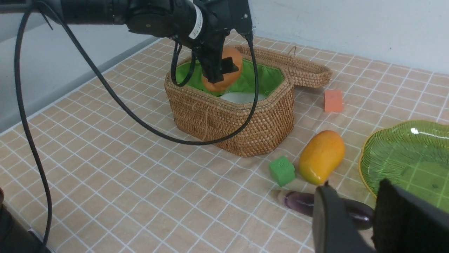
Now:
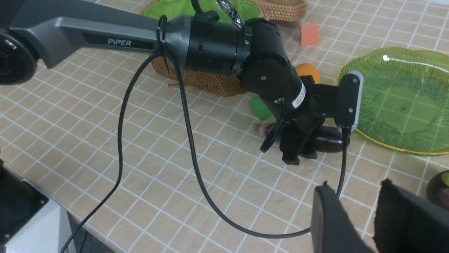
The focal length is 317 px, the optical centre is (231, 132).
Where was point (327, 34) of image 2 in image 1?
[351, 102]
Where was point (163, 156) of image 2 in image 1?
[175, 217]
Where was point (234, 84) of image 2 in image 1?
[254, 146]
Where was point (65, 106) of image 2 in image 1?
[87, 155]
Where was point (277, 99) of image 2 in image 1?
moved
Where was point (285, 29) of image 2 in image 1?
[308, 94]
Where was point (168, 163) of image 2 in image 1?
[179, 225]
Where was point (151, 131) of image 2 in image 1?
[166, 188]
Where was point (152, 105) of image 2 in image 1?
[170, 161]
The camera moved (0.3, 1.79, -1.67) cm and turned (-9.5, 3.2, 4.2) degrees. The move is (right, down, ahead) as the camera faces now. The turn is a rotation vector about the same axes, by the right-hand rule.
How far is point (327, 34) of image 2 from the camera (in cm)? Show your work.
In image 1: (351, 102)
Lens distortion: small
Without the rotation = (351, 102) rotated by (9.5, -3.2, -4.2) degrees = (330, 40)
Shift in y = 40 - 34 = 6 px, too small to triangulate
Estimated depth ≈ 73.7 cm
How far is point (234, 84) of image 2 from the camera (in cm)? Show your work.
In image 1: (254, 146)
Lens distortion: small
Without the rotation = (254, 146) rotated by (9.5, -3.2, -4.2) degrees = (235, 92)
Shift in y = 92 - 84 = 8 px, too small to triangulate
Estimated depth ≈ 62.4 cm
